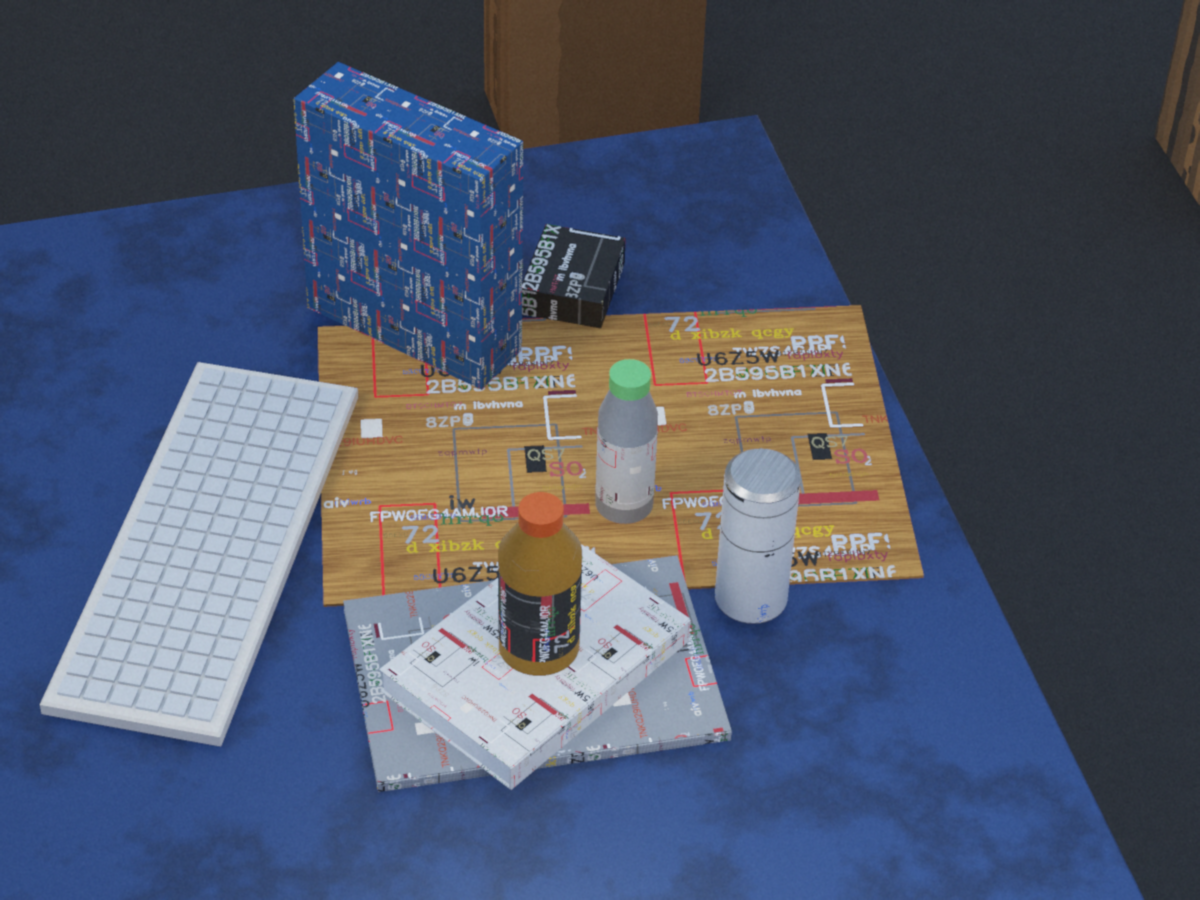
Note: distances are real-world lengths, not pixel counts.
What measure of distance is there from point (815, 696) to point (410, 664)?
0.946 feet

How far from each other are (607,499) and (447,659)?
20.4cm

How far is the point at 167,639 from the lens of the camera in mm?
1923

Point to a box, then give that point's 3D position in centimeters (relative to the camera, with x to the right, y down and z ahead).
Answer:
(411, 223), at (-14.3, -17.2, 206.1)

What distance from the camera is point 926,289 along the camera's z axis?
362.9cm

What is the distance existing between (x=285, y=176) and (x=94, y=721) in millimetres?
1964

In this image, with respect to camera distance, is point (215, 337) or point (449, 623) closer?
point (449, 623)

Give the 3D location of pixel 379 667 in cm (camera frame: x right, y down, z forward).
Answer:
(-15.6, 15.4, 191.9)

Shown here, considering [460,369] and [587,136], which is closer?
[460,369]

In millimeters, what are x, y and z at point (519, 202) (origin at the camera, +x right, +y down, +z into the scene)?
(-61, -188, 2058)

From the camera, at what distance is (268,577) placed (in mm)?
1971

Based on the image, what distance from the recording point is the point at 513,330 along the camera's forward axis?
2142 millimetres

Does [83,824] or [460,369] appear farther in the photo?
[460,369]

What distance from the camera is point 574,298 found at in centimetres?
217.5

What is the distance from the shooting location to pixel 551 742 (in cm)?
185.6

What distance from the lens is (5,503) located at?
2.041 meters

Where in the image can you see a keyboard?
[202,556]

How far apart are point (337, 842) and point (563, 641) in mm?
206

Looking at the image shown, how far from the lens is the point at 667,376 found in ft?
7.067
